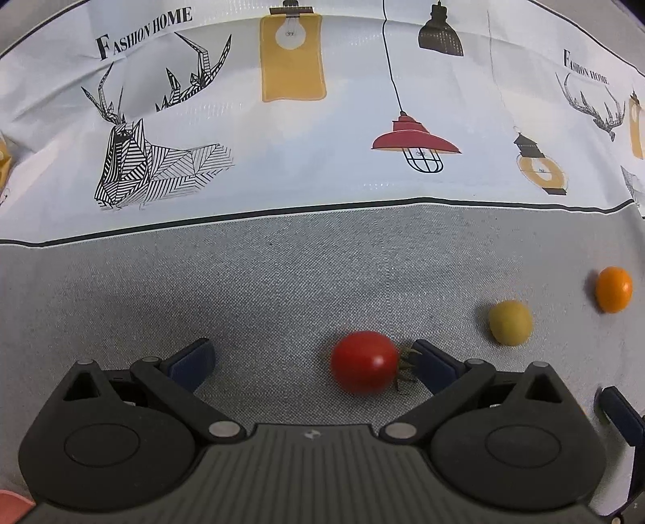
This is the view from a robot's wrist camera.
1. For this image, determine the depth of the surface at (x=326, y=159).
0.213 meters
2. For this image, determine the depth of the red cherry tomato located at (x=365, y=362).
0.128 meters
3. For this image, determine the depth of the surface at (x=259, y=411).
0.134 meters
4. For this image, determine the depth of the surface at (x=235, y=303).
0.161 meters
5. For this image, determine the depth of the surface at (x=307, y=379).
0.142 meters
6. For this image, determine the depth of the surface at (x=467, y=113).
0.245 meters
